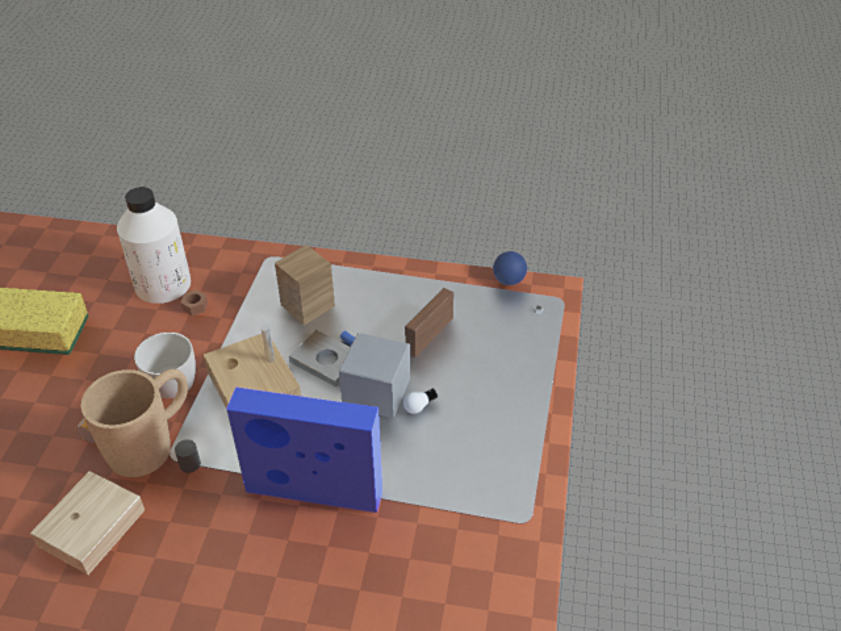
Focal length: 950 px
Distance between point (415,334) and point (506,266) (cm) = 15.0
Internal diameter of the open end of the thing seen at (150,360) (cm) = 5.6
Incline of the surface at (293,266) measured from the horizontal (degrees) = 1
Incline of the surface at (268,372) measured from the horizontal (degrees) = 0
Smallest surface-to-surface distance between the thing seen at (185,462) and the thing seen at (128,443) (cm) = 1.2
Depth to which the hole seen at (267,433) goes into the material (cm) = 1.9
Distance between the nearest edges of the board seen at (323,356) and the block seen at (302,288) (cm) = 2.2
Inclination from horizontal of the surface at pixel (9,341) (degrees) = 89
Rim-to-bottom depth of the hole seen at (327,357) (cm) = 0.8
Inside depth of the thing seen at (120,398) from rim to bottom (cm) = 7.9
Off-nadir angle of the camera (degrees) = 45
